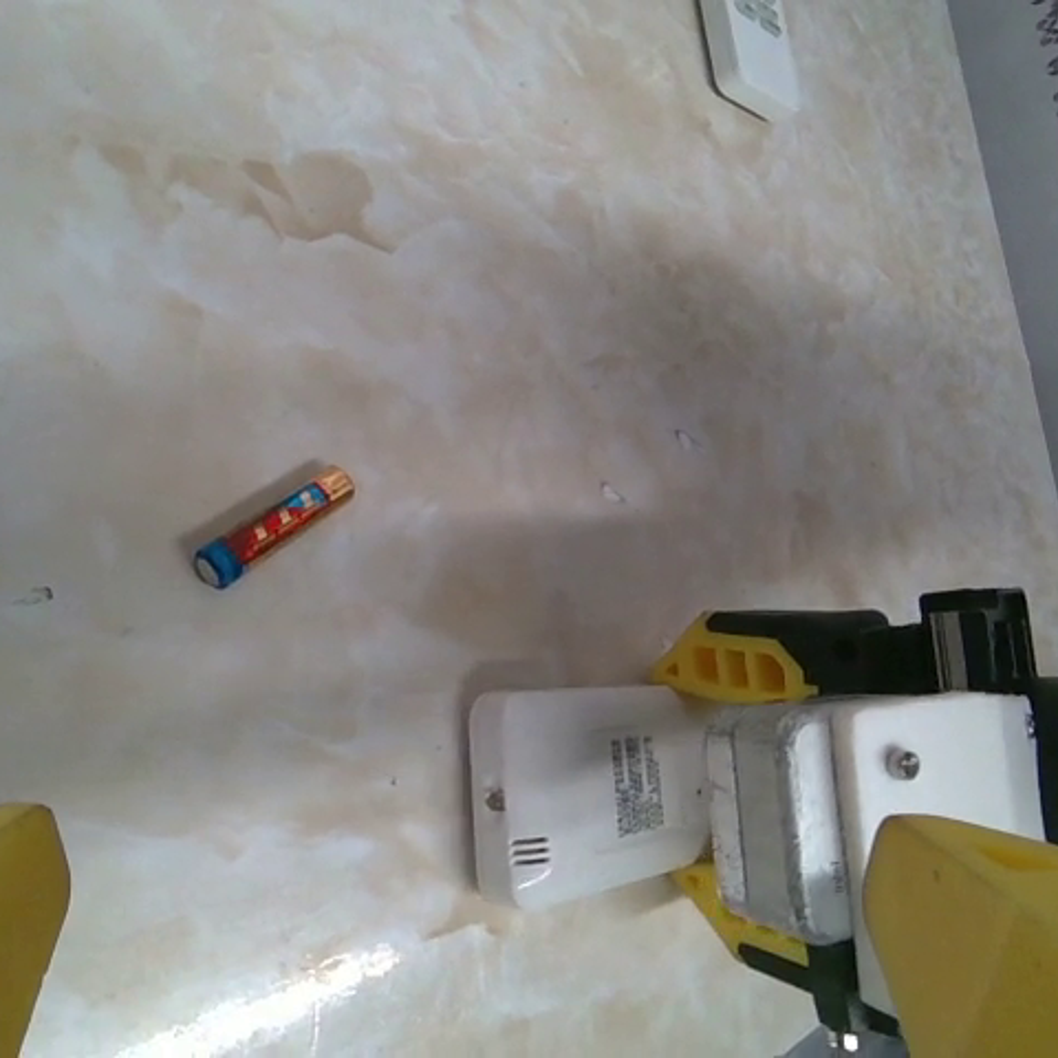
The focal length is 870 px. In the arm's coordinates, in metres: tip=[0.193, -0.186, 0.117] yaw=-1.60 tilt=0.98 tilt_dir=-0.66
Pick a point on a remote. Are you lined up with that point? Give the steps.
Remote: pixel (574, 829)
Spot straight below the gripper: (112, 816)
Error right in the image: about 0.112 m
Error up in the image: about -0.005 m
Image right, in the arm's axes = (cos(yaw), sin(yaw)) = (cos(-1.60), sin(-1.60)) = (-0.029, -1.000)
Image up, in the arm's axes = (-sin(yaw), cos(yaw)) = (1.000, -0.029)
Move = error right * image right + error up * image up = 0.112 * (-0.029, -1.000) + (-0.005) * (1.000, -0.029) = (-0.008, -0.112) m
Target = tip + move = (0.193, -0.186) + (-0.008, -0.112) = (0.185, -0.298) m
Length of the move = sqrt((-0.008)^2 + (-0.112)^2) = 0.112 m
Lined up (within 0.02 m)? 0.112 >= 0.02, so no
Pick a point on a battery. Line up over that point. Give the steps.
Battery: pixel (272, 525)
Spot straight below the gripper: (112, 816)
Error right in the image: about 0.024 m
Error up in the image: about 0.063 m
Image right, in the arm's axes = (cos(yaw), sin(yaw)) = (cos(-1.60), sin(-1.60)) = (-0.029, -1.000)
Image up, in the arm's axes = (-sin(yaw), cos(yaw)) = (1.000, -0.029)
Move = error right * image right + error up * image up = 0.024 * (-0.029, -1.000) + 0.063 * (1.000, -0.029) = (0.062, -0.026) m
Target = tip + move = (0.193, -0.186) + (0.062, -0.026) = (0.255, -0.212) m
Length of the move = sqrt(0.062^2 + (-0.026)^2) = 0.067 m
Lined up to begin with (within 0.02 m)? 0.067 >= 0.02, so no
